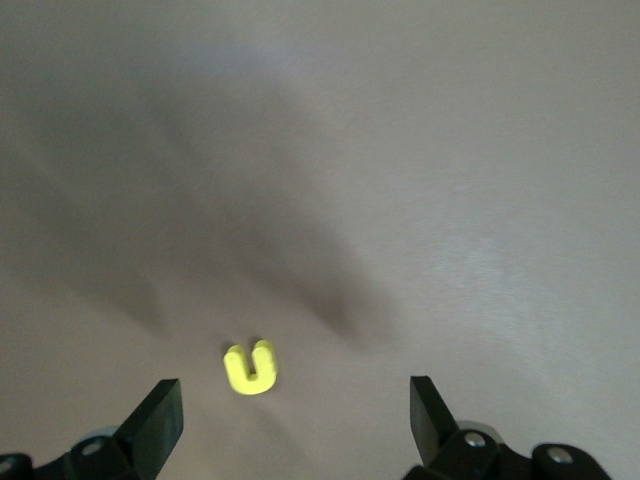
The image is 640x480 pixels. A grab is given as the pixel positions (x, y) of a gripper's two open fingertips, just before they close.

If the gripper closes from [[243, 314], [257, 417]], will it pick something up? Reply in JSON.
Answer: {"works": true}

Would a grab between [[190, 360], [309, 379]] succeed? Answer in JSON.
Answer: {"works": true}

